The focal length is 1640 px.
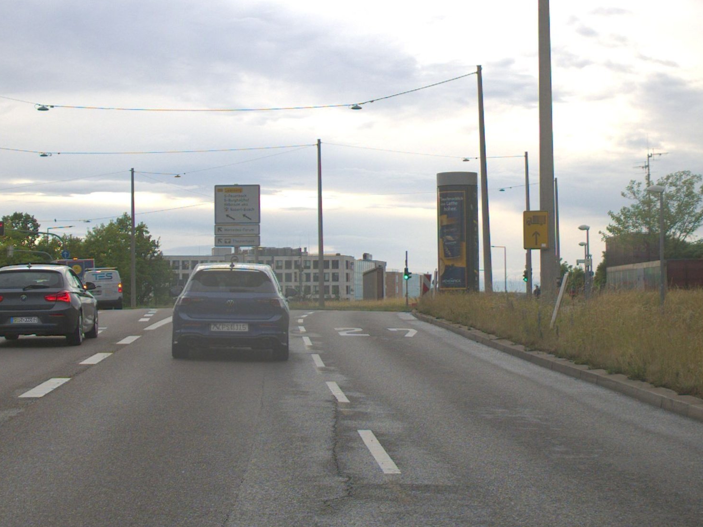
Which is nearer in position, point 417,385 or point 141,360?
point 417,385

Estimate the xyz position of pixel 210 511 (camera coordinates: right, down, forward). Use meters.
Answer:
(-0.79, 1.38, 9.20)

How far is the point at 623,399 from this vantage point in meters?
17.3

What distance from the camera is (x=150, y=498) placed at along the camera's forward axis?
9.59m

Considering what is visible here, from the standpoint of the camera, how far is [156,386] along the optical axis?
17.8 metres

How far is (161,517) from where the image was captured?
9018 millimetres

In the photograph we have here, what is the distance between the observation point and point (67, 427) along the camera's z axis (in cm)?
1351

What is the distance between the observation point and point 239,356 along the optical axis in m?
23.4

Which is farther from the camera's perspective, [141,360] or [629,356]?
[141,360]

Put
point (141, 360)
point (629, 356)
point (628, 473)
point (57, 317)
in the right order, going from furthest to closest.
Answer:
point (57, 317) → point (141, 360) → point (629, 356) → point (628, 473)

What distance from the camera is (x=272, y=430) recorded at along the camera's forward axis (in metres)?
13.5

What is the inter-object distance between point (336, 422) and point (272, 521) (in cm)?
526

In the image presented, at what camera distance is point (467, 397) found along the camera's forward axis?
17.2 meters

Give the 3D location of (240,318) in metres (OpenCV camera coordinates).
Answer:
(-1.57, 0.78, 23.17)

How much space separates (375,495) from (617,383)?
1006 centimetres

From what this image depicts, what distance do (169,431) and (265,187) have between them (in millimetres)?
62528

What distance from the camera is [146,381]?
1845 cm

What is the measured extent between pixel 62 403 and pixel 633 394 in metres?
6.26

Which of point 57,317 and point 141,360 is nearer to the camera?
point 141,360

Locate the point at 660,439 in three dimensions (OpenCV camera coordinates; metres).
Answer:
(2.50, 1.41, 13.27)

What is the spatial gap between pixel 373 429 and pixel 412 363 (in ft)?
30.2

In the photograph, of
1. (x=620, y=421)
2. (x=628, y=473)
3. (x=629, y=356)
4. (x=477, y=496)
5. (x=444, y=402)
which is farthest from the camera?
(x=629, y=356)

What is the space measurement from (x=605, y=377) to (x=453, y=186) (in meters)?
37.7
